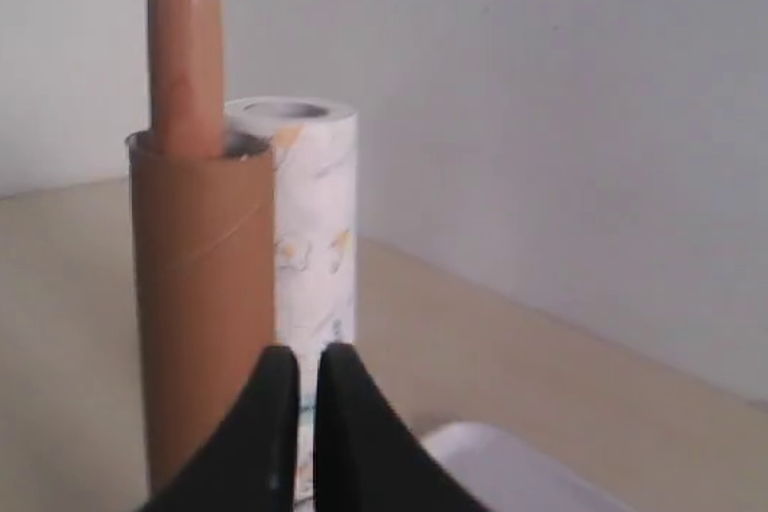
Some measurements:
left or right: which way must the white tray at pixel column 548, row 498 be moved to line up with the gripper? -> Left
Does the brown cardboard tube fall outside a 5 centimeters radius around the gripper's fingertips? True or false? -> True
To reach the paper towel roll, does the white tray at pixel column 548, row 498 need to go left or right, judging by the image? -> Left
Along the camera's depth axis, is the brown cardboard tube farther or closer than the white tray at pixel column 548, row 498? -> Closer
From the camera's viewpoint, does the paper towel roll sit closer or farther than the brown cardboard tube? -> Farther
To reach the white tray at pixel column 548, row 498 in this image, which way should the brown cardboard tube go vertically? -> Down
